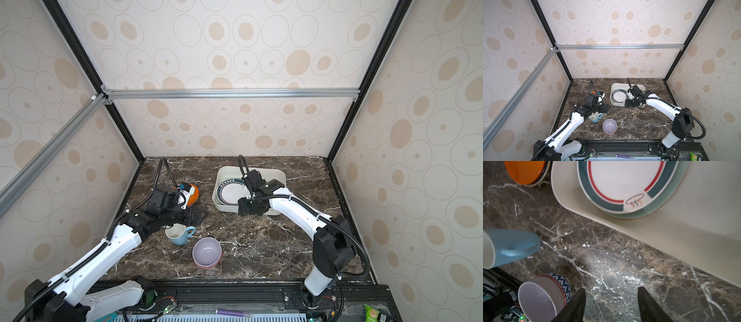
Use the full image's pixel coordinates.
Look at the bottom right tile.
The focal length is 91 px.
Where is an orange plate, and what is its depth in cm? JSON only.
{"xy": [524, 172], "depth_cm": 24.5}
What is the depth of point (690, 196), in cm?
16.6
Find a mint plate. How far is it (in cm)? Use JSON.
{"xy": [657, 204], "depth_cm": 15.8}
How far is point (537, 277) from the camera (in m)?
0.210
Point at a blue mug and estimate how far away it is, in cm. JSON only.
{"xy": [513, 247], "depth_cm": 21.0}
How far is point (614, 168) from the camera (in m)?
0.177
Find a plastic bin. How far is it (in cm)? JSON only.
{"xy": [678, 233], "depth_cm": 17.9}
